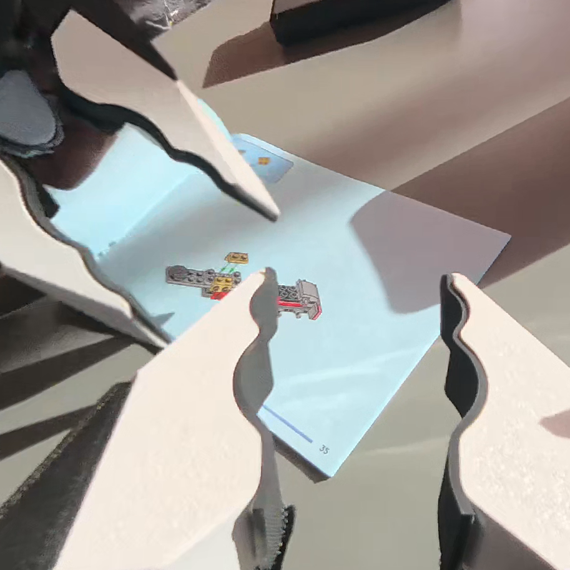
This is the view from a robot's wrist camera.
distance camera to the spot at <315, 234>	25.1 cm.
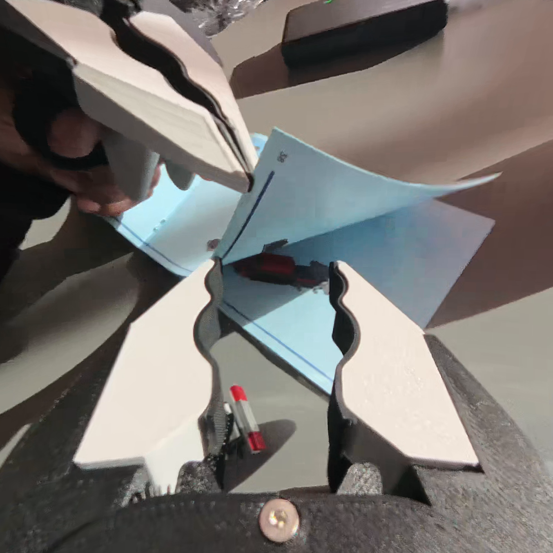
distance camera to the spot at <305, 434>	15.1 cm.
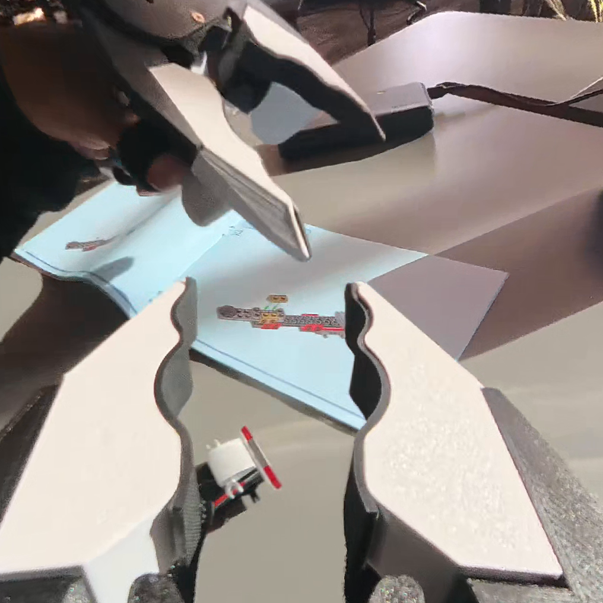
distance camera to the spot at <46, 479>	7.0 cm.
